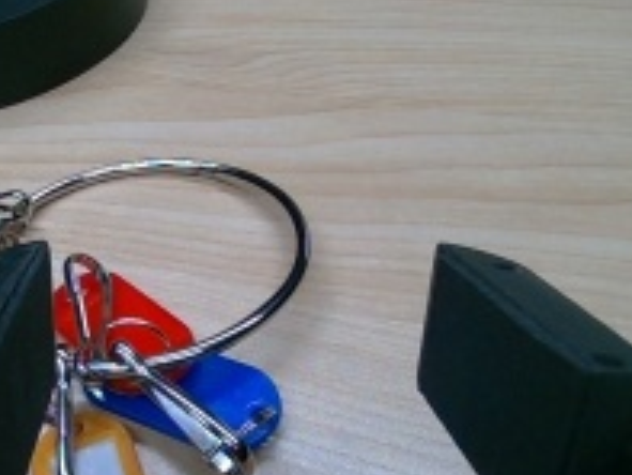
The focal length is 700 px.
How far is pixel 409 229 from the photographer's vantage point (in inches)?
7.54

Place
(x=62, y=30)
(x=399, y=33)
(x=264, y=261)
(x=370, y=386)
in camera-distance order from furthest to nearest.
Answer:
1. (x=399, y=33)
2. (x=62, y=30)
3. (x=264, y=261)
4. (x=370, y=386)

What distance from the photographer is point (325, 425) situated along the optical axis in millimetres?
149

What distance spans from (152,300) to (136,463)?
47mm

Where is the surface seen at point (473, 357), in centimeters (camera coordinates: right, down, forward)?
(1.9, 1.5, 9.4)

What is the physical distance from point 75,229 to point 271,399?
0.081 meters

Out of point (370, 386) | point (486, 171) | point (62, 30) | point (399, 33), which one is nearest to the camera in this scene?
point (370, 386)

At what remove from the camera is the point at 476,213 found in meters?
0.196

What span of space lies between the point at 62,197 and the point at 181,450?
93 millimetres

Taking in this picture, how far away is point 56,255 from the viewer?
0.594 ft

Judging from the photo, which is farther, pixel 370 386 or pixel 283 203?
pixel 283 203

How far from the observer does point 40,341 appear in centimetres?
8.9

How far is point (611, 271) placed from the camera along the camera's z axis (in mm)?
183

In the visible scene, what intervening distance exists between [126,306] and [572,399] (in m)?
0.109

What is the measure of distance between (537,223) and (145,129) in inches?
4.66

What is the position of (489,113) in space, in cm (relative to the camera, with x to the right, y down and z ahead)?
(5.1, -3.7, 22.8)

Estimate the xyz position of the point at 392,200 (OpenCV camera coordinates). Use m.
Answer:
(0.020, -0.010, 0.200)

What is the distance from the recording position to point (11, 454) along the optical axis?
73 millimetres

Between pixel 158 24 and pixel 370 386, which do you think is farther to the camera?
pixel 158 24

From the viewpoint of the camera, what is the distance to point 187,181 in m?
0.204

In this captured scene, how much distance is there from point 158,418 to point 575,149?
143mm

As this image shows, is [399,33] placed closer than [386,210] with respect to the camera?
No

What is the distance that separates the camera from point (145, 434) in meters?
0.144
